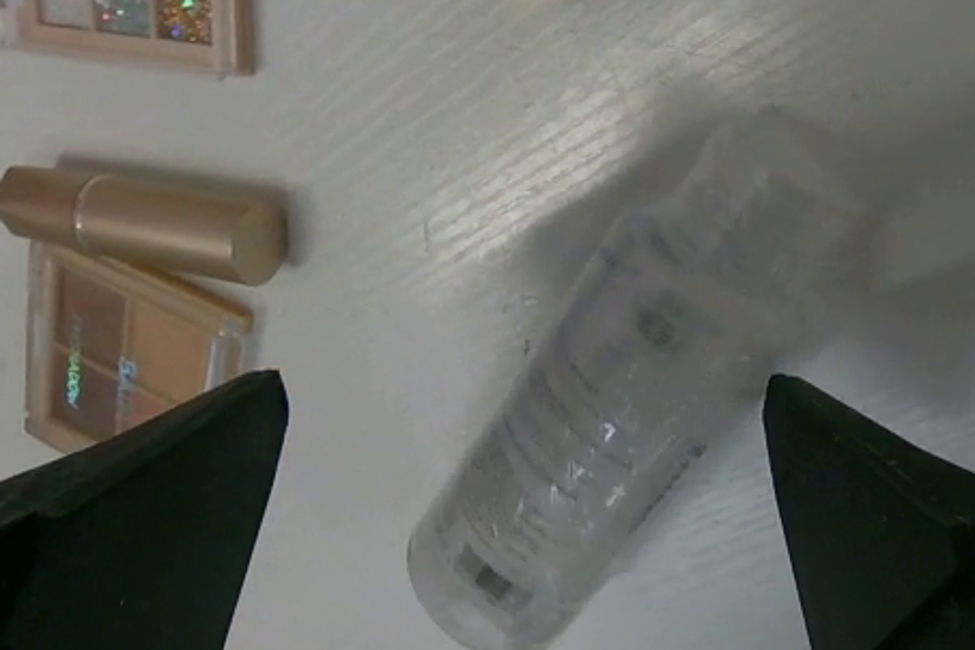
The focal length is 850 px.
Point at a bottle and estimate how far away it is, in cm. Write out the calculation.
Pixel: (713, 276)
Edges: (457, 640), (803, 149)
Size in pixels = sqrt((803 - 457)**2 + (640 - 149)**2) = 601 px
Actual size ~ 11.7 cm
Distance = focal length * actual size / size in pixels = 850 * 11.7 / 601 = 16.5 cm
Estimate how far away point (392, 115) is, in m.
0.19
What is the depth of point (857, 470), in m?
0.10
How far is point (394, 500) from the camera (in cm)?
22.1
